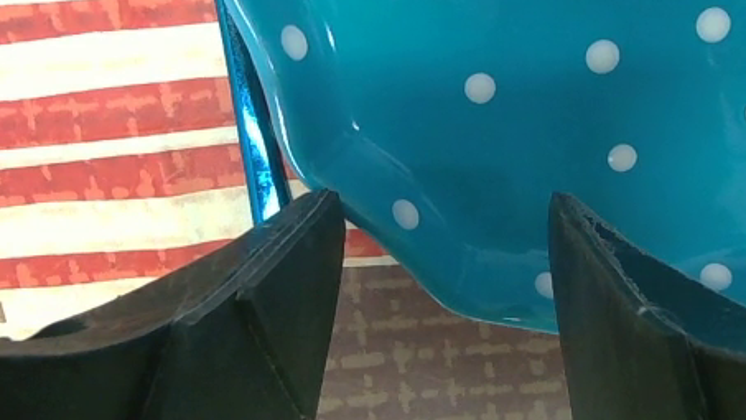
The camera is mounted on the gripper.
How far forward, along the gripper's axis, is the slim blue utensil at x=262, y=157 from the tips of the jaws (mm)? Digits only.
19

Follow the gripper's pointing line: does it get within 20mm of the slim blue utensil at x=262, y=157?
no

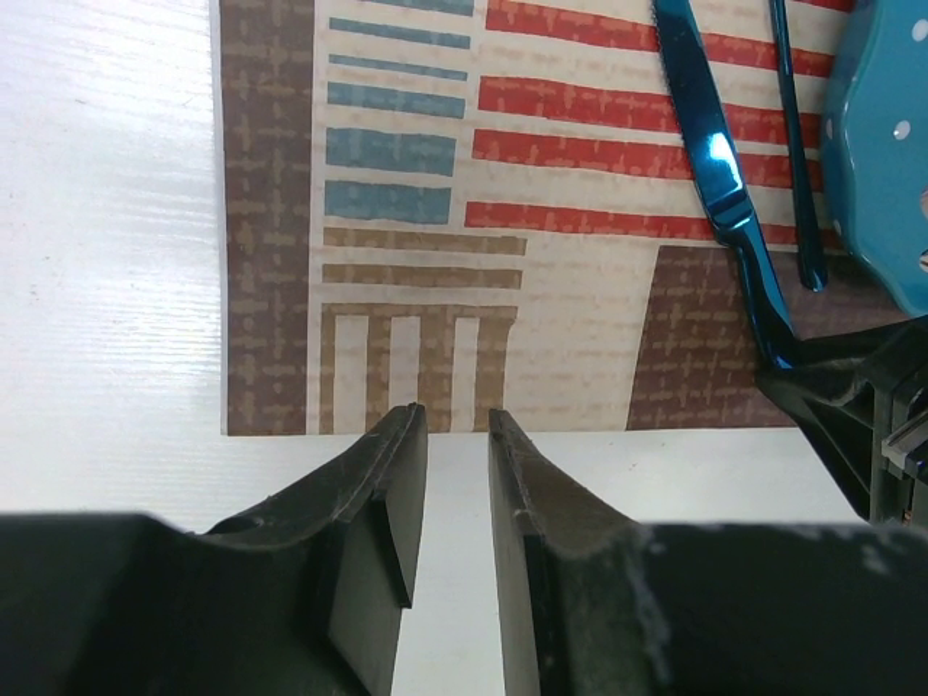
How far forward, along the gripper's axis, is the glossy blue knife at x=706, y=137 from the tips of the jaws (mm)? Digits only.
127

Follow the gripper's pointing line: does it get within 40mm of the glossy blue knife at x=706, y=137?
no

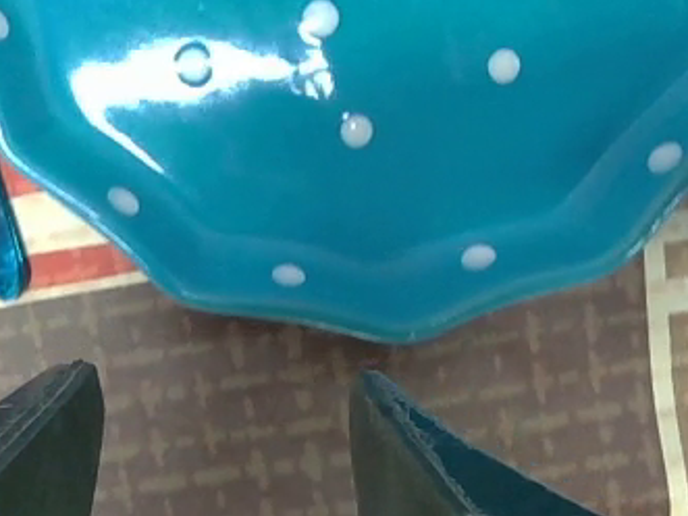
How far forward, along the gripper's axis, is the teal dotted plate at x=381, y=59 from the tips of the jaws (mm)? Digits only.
79

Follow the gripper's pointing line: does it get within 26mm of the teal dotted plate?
no

